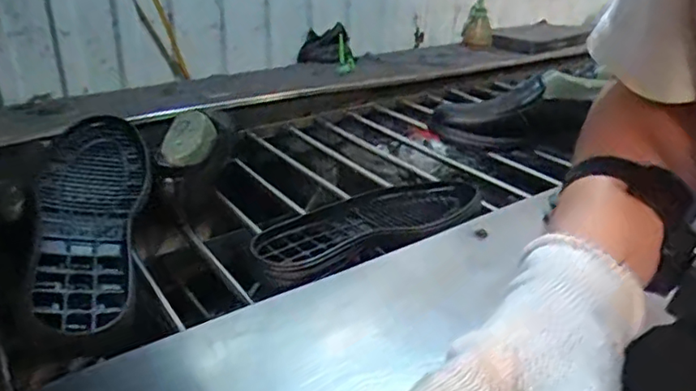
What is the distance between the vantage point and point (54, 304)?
465mm

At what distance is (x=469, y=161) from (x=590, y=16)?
1133 millimetres

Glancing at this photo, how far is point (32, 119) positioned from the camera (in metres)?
0.860

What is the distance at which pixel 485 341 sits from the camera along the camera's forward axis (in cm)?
23.8

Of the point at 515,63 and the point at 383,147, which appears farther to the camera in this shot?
the point at 515,63

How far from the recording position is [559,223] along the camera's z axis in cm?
34.8

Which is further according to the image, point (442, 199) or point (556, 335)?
point (442, 199)

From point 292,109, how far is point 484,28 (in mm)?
690

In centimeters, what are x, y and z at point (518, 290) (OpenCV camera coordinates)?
(7.8, 4.4, 26.4)

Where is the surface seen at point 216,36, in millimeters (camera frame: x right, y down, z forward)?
(-301, -364, 1321)

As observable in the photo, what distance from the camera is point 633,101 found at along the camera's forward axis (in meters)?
0.391

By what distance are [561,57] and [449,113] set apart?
0.685m

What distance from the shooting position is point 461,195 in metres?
0.694

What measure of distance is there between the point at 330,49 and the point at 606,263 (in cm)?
109.6

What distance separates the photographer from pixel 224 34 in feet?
4.442

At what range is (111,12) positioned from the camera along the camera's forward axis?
953 millimetres

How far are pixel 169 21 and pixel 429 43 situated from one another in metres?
0.677

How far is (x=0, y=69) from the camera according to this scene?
922mm

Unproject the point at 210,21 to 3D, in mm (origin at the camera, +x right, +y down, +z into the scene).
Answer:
(-308, -390, 1289)

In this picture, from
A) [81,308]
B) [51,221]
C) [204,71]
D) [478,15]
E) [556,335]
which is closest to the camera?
[556,335]

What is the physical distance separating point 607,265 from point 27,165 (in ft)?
1.865

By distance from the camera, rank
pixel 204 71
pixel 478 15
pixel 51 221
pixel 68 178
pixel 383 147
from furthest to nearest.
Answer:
pixel 478 15 → pixel 204 71 → pixel 383 147 → pixel 68 178 → pixel 51 221

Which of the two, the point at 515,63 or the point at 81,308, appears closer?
the point at 81,308
